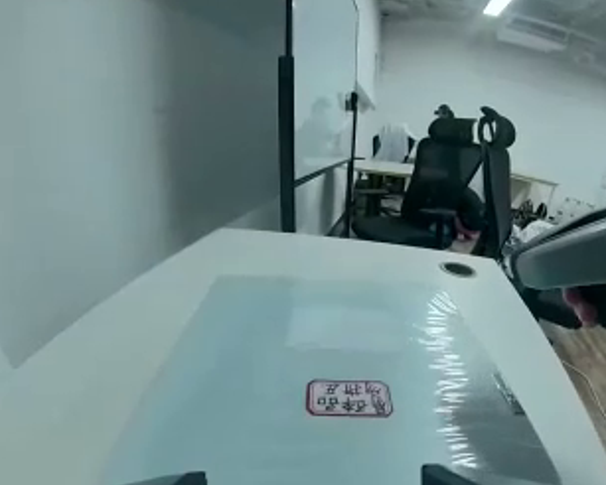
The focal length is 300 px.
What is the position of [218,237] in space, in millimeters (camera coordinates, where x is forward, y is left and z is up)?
(651, 184, 15)

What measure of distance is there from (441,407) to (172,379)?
0.232m

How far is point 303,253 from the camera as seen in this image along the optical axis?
557 millimetres

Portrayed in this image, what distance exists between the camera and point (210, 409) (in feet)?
0.646

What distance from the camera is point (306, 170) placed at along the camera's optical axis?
38.03 inches

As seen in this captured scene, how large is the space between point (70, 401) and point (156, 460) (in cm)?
13.1

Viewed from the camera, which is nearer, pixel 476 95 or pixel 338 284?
pixel 338 284

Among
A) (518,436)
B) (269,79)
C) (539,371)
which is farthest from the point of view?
(269,79)

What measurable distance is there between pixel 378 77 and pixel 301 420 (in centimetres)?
557.1

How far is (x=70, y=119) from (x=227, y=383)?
1.965ft

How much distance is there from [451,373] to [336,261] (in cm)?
30.9

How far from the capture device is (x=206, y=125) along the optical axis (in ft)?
3.116

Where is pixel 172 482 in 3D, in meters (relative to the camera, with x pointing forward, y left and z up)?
(0.058, 0.037, -0.061)

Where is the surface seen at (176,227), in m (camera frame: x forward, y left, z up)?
(0.856, 0.366, 0.054)

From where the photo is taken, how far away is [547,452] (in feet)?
0.457

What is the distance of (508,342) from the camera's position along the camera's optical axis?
0.931 feet

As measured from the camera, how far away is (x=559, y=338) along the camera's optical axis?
1.565 metres

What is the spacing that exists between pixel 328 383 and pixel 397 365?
7.0 centimetres

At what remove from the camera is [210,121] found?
96.5 centimetres

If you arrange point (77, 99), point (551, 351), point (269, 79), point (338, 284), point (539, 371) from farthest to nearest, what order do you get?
1. point (269, 79)
2. point (77, 99)
3. point (338, 284)
4. point (551, 351)
5. point (539, 371)

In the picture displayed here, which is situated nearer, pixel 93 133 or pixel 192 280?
pixel 192 280

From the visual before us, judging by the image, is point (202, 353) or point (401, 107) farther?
point (401, 107)

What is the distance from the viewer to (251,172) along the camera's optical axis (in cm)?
128.7
